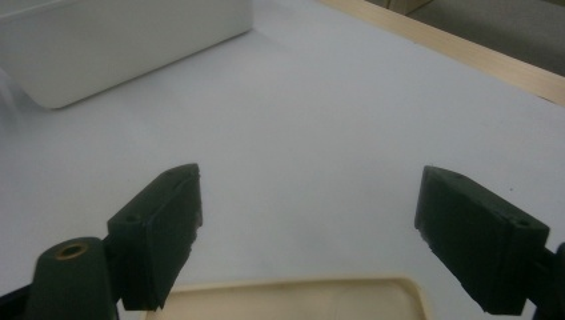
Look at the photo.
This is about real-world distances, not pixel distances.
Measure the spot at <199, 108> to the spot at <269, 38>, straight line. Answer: 14.8 cm
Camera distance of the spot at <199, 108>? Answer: 29.1 cm
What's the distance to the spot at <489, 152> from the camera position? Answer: 24.4 cm
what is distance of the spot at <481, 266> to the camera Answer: 7.0 cm
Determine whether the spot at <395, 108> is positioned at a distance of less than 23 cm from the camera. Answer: no
